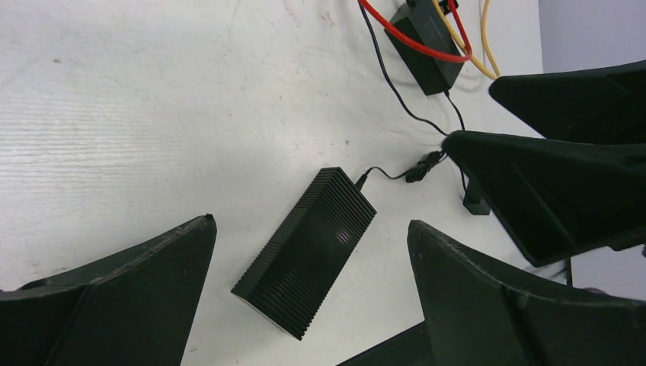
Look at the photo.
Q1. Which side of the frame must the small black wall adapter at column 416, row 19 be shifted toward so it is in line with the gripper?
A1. left

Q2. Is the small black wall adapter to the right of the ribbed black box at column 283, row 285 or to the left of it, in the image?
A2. right

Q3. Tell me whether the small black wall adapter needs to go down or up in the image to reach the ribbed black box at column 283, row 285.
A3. down

